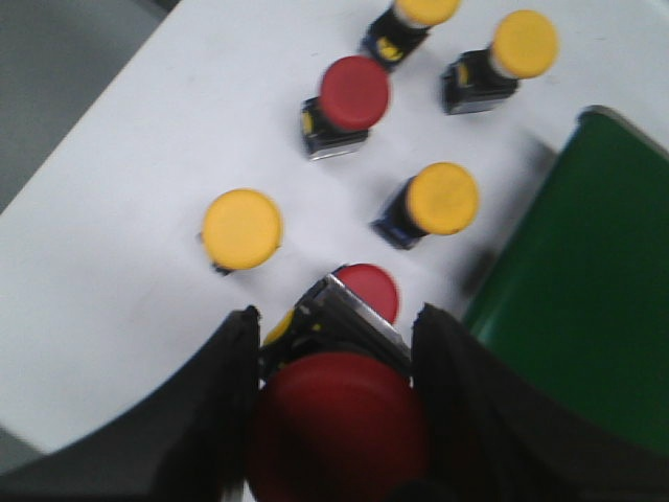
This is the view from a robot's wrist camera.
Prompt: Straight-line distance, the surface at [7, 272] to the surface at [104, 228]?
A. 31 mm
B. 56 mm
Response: B

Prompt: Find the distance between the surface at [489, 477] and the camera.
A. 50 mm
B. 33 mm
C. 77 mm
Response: C

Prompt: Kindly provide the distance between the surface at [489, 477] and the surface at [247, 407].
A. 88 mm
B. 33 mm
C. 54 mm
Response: C

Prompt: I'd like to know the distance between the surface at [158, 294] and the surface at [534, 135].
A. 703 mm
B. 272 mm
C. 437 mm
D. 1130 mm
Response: B

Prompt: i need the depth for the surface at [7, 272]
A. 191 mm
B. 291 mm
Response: B

